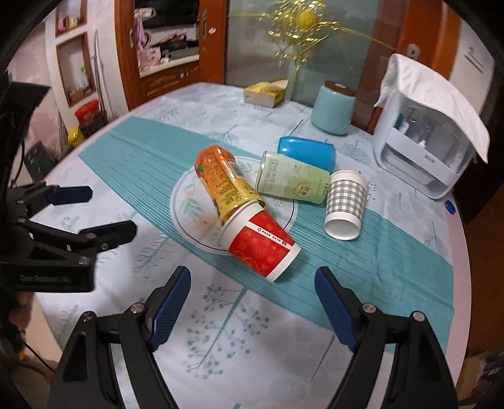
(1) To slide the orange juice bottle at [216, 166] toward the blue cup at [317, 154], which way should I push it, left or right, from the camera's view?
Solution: right
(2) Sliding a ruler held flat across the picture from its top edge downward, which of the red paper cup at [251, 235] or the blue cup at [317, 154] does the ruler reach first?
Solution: the blue cup
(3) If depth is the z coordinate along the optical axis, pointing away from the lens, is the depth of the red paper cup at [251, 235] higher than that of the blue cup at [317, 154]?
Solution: no
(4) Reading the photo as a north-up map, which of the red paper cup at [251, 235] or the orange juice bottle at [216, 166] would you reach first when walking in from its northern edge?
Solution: the orange juice bottle
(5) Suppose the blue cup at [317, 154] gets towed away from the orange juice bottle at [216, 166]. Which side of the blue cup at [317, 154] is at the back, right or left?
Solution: left
